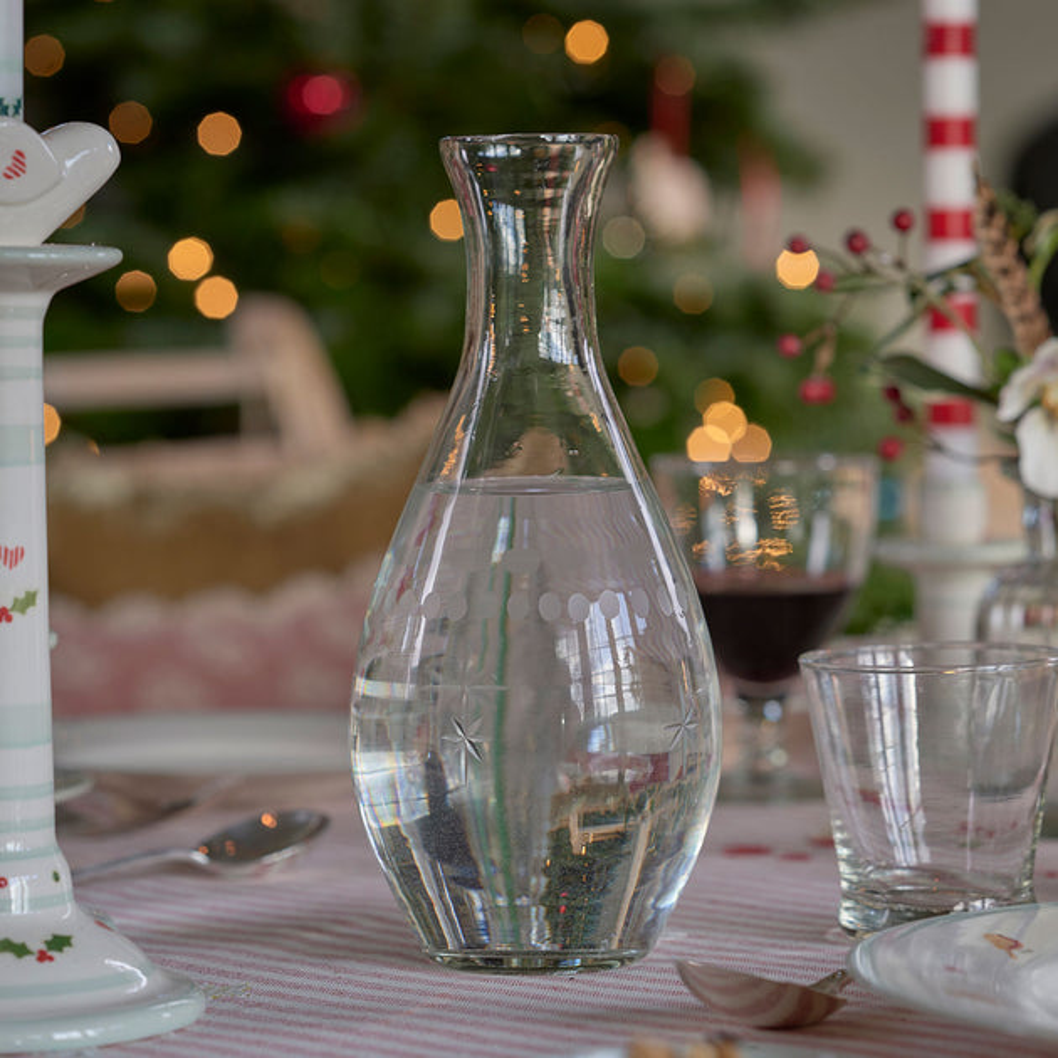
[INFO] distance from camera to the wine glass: 110.6 cm
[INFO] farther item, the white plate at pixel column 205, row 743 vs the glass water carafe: the white plate
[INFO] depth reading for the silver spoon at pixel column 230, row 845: 96.1 cm
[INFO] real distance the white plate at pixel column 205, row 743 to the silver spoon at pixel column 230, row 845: 21.2 cm
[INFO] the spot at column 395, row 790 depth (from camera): 80.4 cm
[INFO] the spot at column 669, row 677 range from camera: 80.6 cm
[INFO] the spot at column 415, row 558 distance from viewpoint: 81.6 cm
